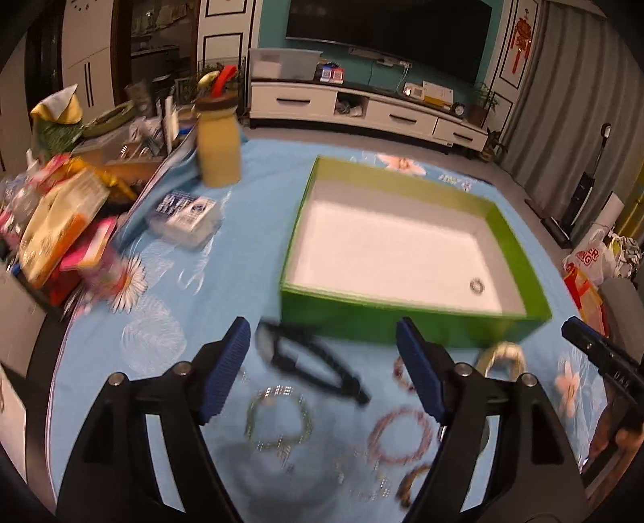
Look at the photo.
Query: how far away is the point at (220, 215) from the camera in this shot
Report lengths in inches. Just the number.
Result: 11.5
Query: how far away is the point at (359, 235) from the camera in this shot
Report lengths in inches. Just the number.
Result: 12.3
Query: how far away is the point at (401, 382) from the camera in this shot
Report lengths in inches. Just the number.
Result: 7.5
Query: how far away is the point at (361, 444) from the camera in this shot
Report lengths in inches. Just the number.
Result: 6.0
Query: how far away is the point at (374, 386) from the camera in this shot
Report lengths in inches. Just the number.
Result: 7.4
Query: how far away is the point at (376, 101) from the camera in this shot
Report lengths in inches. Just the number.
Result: 60.3
